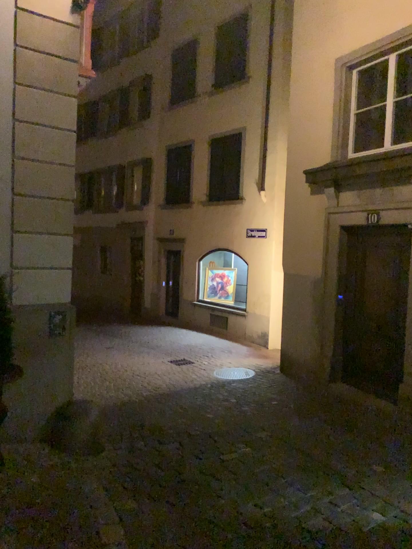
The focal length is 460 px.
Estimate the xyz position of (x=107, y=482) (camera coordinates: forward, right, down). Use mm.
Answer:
(3557, -762, 1669)

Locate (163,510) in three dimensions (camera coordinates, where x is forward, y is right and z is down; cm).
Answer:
(318, -29, 169)

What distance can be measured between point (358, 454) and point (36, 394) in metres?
2.95

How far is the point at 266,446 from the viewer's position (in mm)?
4375

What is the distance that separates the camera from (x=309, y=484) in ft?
11.9

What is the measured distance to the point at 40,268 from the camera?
4.06 meters

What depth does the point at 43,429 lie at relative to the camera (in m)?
4.11

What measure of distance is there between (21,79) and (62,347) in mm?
2390

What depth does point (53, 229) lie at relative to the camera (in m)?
4.16

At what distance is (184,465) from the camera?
3936mm

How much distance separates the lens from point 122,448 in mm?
4277

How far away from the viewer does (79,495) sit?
10.8ft

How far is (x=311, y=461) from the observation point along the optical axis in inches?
159

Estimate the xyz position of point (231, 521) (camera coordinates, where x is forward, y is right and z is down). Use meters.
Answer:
(3.07, 0.18, 1.70)

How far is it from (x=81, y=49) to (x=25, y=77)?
61 centimetres

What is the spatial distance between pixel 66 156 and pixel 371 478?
3.82m
